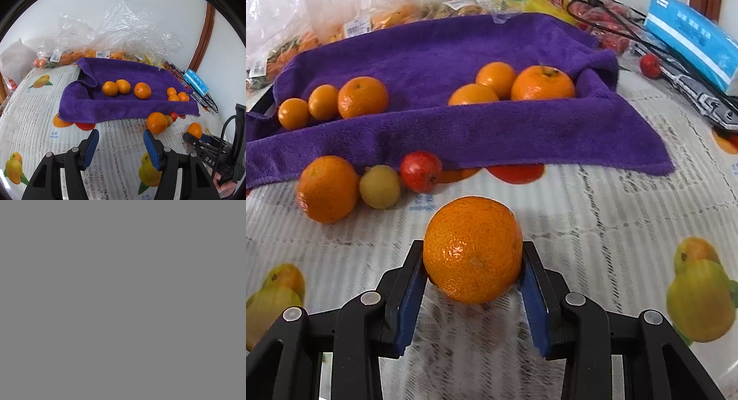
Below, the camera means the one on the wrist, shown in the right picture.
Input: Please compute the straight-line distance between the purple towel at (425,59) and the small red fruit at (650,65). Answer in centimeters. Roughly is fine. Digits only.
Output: 25
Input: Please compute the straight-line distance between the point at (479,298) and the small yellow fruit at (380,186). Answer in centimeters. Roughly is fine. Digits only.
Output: 9
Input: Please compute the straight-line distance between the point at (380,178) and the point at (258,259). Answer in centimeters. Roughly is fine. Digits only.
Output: 11
